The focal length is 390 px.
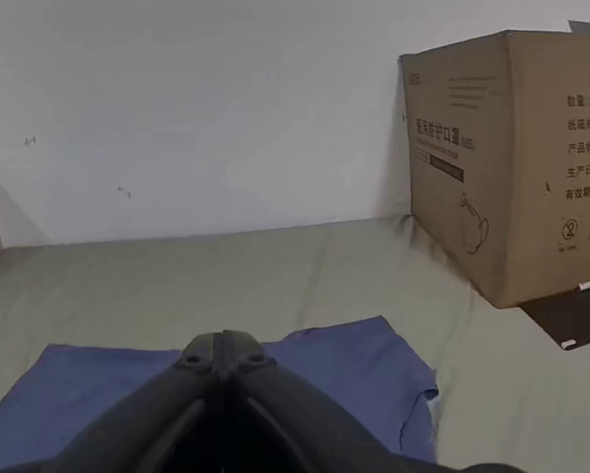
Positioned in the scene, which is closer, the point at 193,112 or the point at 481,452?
the point at 481,452

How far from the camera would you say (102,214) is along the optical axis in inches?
48.11

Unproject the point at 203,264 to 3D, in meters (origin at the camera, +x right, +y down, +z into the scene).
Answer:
(-0.238, 0.077, 1.015)

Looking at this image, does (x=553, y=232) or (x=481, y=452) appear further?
(x=553, y=232)

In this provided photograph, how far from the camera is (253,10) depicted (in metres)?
1.032

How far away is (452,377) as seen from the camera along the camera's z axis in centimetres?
55.6

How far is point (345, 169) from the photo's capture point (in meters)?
1.221

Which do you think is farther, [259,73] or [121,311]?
[259,73]

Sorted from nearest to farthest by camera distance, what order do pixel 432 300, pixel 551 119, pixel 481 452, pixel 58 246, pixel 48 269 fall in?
pixel 481 452
pixel 551 119
pixel 432 300
pixel 48 269
pixel 58 246

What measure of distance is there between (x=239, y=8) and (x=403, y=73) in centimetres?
54.1

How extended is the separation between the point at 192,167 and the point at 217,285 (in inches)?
18.12

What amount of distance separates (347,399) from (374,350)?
0.122 meters

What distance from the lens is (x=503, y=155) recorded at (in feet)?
2.105

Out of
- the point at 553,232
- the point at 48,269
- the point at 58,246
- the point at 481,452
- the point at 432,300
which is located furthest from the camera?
the point at 58,246

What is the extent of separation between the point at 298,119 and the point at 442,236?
0.541m

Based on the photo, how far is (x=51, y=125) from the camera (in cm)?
110.1

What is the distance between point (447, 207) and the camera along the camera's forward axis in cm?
94.9

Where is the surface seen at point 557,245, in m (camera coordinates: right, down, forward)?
(0.510, 0.035, 0.666)

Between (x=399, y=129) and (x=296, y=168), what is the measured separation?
0.352m

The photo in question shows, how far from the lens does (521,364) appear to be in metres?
0.552

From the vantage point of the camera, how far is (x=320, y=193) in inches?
48.96

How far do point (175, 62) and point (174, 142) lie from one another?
0.253m

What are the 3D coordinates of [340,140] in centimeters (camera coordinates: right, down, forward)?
(14.7, -29.1, 118.9)
